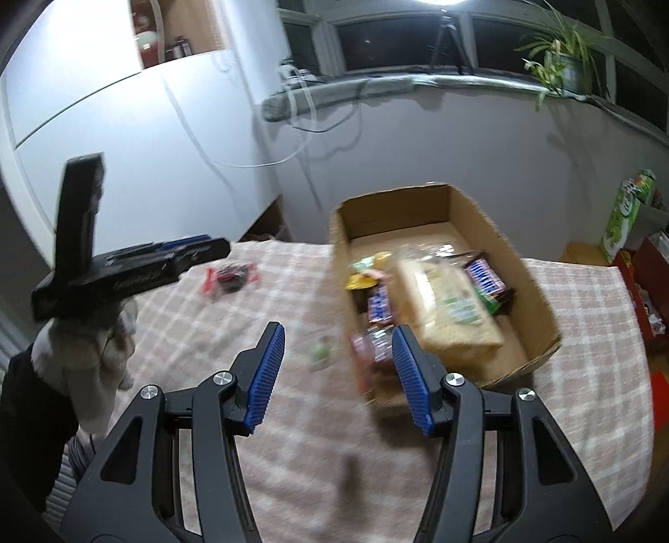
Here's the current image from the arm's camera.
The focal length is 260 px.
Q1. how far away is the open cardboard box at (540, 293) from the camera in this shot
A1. 16.6 centimeters

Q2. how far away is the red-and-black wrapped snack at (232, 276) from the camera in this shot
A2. 32.4 centimeters

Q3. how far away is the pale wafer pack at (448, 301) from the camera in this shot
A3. 19.3 centimeters

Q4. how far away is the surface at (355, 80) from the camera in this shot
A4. 50.4 centimeters

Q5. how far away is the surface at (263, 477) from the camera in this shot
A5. 15.6 centimeters

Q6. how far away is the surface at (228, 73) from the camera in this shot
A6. 50.5 centimeters

